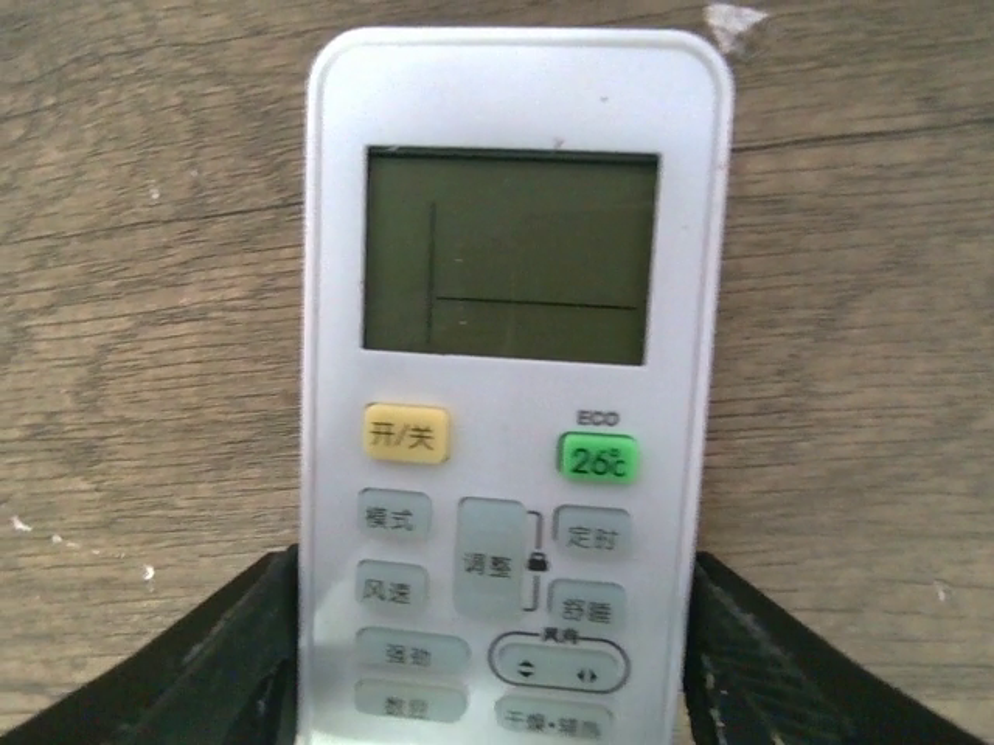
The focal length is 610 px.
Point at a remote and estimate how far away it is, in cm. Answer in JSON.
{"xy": [516, 190], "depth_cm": 7.8}
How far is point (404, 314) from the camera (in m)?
0.081
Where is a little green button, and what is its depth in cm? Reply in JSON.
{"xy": [606, 458], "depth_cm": 7.8}
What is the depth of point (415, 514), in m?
0.082
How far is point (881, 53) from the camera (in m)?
0.086
